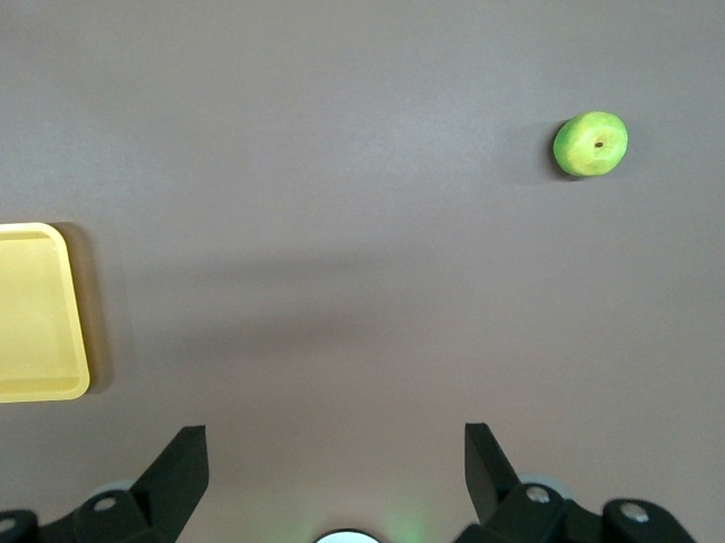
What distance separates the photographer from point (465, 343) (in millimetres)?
646

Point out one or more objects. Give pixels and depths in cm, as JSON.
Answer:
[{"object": "apple", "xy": [591, 144], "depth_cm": 53.0}]

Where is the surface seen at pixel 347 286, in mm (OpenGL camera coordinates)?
(-26, -20, -634)

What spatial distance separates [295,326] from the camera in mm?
647

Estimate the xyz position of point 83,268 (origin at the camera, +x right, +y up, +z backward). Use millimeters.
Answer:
(-414, 7, -638)

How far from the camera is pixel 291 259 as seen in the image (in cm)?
62.8

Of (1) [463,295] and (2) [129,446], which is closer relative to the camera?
(1) [463,295]

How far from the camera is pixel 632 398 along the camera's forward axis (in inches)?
25.82

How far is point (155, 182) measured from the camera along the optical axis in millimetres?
612

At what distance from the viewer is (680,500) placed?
686 millimetres

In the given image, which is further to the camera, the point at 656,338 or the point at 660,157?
the point at 656,338

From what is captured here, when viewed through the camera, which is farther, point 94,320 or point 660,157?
point 94,320

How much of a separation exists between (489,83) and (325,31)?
0.227 m

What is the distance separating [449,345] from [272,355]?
263 millimetres

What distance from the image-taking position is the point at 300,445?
683 mm

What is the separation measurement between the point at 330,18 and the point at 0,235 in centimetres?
54.8

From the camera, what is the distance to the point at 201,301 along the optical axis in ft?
2.110

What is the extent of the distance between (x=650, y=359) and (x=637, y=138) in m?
0.320
